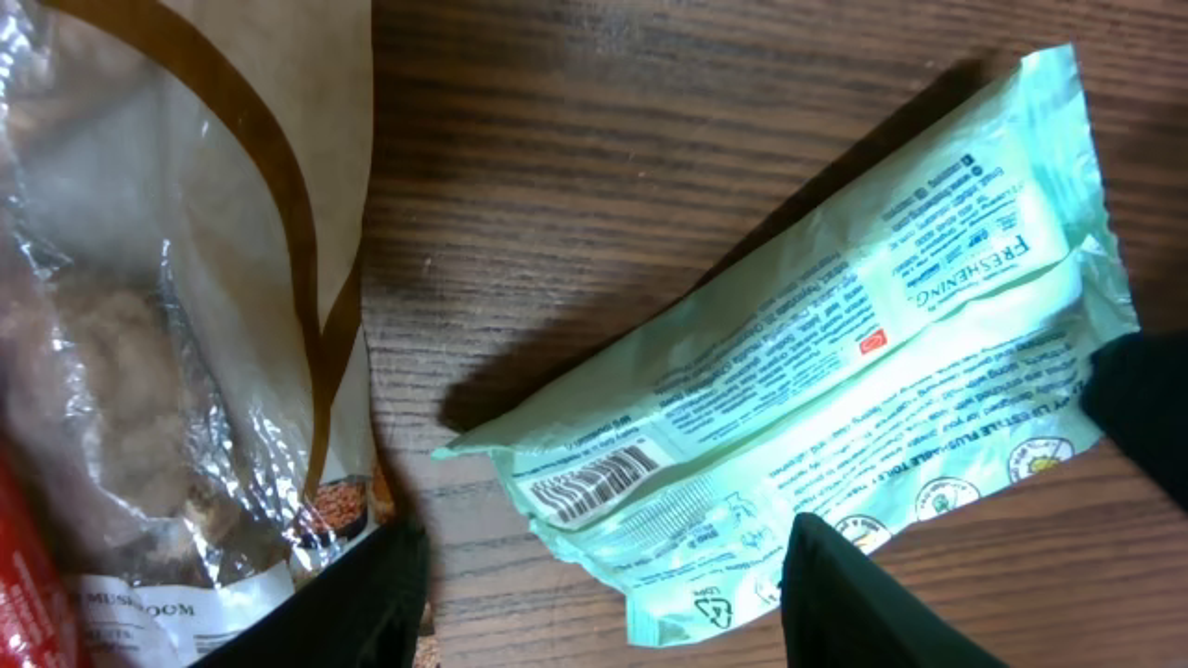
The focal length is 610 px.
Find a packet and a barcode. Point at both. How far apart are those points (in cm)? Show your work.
Packet: at (847, 388), depth ~ 11.1 cm
Barcode: at (576, 492), depth ~ 11.9 cm
Difference across the image ~ 5.5 cm
Depth difference = 11.9 - 11.1 = 0.8 cm
Distance = sqrt(difference across the image**2 + depth difference**2) = sqrt(5.5**2 + 0.8**2) = 5.6 cm
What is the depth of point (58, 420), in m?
0.09
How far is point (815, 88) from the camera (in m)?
0.11
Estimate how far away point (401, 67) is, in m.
0.10
